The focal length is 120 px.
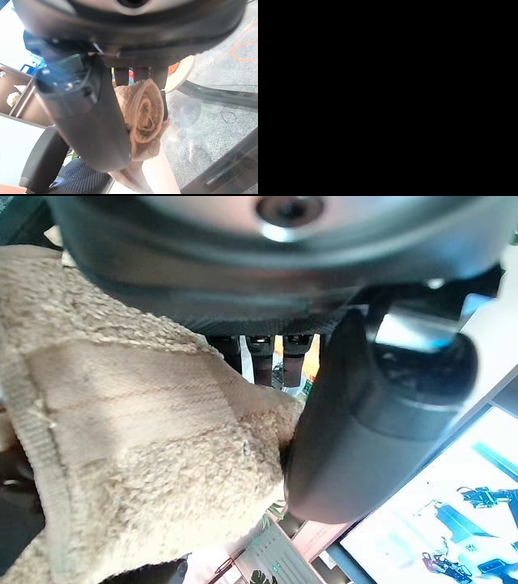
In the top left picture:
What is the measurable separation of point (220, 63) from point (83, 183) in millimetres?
823

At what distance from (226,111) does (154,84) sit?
58.2 centimetres

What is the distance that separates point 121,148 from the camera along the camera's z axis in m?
0.071

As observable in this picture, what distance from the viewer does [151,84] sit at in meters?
0.086

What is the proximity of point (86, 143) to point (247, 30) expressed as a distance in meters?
0.908

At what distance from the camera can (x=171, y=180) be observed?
257mm

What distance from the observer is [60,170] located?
0.148m

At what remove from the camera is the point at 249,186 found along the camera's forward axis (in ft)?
0.540

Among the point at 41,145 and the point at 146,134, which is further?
the point at 41,145

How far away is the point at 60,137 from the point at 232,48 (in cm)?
86.5

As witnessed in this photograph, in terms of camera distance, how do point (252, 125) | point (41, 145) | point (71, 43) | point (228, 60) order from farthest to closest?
point (228, 60) → point (252, 125) → point (41, 145) → point (71, 43)

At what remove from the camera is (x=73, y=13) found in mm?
40

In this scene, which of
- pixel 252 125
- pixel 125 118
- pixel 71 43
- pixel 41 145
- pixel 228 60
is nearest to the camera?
pixel 71 43

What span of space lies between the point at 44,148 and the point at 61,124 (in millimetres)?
116

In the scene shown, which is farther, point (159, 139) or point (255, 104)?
point (255, 104)

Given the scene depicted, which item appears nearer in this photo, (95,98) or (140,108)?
(95,98)

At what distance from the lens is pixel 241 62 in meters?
0.567

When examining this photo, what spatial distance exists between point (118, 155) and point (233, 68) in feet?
2.469

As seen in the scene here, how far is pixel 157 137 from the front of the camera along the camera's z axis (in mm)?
94

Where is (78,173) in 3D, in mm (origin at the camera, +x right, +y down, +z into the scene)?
(-66, 95, 158)

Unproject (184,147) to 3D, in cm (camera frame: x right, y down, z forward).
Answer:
(27.7, 23.4, 60.8)

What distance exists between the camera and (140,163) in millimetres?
106

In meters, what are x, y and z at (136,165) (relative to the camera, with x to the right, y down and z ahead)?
(0.006, 0.056, 0.103)
